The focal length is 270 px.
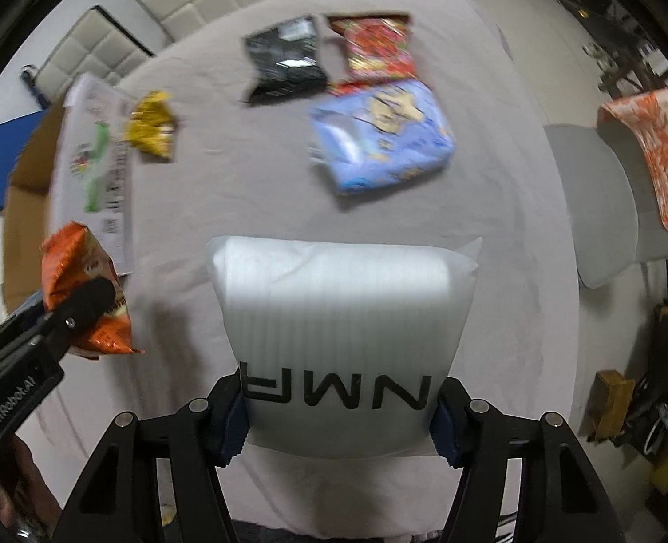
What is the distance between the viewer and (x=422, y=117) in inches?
6.83

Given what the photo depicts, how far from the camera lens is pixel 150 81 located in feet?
0.80

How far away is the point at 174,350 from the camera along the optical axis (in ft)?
0.78

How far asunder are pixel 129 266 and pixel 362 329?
11.56 inches

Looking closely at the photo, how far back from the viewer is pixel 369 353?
0.263ft

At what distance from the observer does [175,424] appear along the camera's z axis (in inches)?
2.43

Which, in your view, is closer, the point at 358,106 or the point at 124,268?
the point at 358,106

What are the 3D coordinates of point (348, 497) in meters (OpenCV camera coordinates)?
(0.014, 0.232, 0.212)

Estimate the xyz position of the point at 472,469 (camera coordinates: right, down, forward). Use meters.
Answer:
(0.034, 0.048, 0.048)

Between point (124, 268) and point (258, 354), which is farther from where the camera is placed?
point (124, 268)

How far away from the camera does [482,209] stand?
19.3 centimetres

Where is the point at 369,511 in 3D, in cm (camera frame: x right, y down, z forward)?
(3.8, 25.7, 20.8)

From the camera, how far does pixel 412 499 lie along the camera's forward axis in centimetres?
20.1

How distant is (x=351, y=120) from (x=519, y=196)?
0.499 ft

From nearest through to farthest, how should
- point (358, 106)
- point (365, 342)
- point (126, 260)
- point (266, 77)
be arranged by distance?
point (365, 342)
point (358, 106)
point (266, 77)
point (126, 260)

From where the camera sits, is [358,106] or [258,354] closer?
[258,354]

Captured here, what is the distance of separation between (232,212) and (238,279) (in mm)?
164

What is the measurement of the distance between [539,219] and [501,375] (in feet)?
0.46

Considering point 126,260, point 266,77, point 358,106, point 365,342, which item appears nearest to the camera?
point 365,342

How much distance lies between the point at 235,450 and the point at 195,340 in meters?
0.19

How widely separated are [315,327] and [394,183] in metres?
0.16

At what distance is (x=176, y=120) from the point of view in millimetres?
239

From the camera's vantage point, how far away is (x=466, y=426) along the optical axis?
0.07 metres
